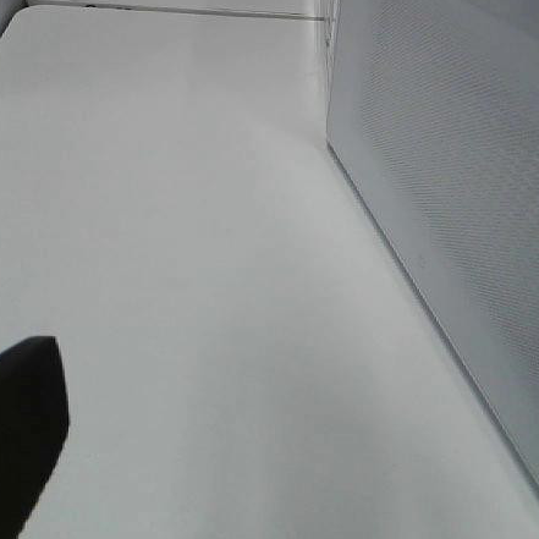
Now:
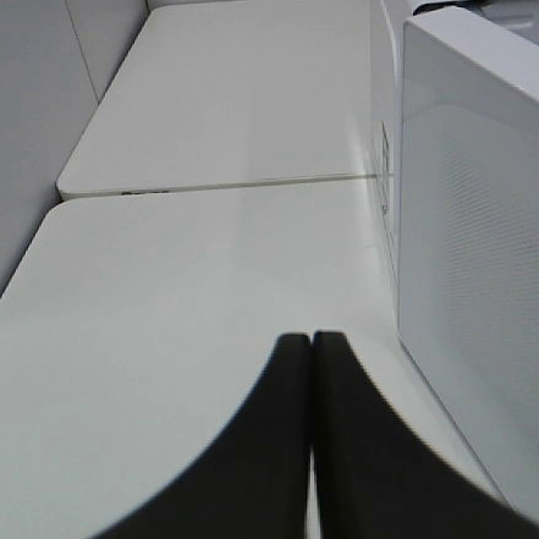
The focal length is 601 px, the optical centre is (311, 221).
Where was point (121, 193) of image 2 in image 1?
[85, 5]
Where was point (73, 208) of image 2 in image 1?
[39, 13]
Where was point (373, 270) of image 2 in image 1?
[312, 92]
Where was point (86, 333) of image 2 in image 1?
[57, 114]
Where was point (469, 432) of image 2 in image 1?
[371, 204]
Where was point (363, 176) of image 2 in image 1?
[313, 18]
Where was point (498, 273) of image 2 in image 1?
[404, 56]
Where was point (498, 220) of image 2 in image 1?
[409, 11]
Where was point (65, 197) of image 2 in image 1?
[31, 2]
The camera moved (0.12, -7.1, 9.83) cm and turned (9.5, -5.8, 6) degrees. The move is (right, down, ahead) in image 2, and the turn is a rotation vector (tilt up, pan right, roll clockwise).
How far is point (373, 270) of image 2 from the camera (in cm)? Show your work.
Match in image 1: (312, 92)
Lens distortion: small
Without the rotation = (312, 92) rotated by (-9.5, 5.8, -6) degrees = (364, 191)
Shift in y = 191 − 270 = -79 px
Pixels from centre = 191 − 221 = -30 px
Depth = (focal length × move down − pixels from centre × move ahead) / shift = (601 × (-7.1) − (-30) × 9.83) / (-79) = (-4267.1 − (-294.9)) / (-79) = -3972.2 / (-79) = 50.3 cm
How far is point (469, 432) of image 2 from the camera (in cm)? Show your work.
Match in image 1: (371, 204)
Lens distortion: small
Without the rotation = (371, 204) rotated by (-9.5, 5.8, -6) degrees = (437, 295)
Shift in y = 295 − 432 = -137 px
Pixels from centre = 295 − 221 = 74 px
Depth = (focal length × move down − pixels from centre × move ahead) / shift = (601 × (-7.1) − 74 × 9.83) / (-137) = (-4267.1 − 727.42) / (-137) = -4994.52 / (-137) = 36.5 cm
